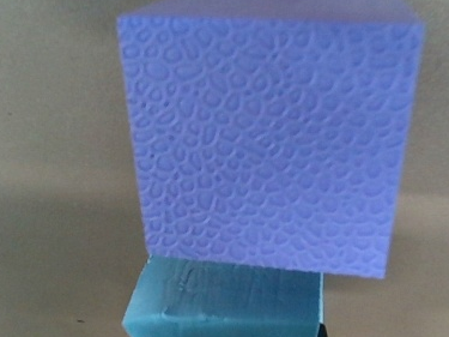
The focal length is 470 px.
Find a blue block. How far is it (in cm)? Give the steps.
Location: (268, 97)
Opposite edges: (129, 113), (406, 137)
Apparent size = sqrt((406 - 129)^2 + (137 - 113)^2) = 278 px
True size: about 6.1 cm
Distance from the camera = focal length * true size / apparent size = 470 * 6.1 / 278 = 10.3 cm
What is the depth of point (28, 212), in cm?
21.1
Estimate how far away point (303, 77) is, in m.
0.095
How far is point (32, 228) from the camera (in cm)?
21.5
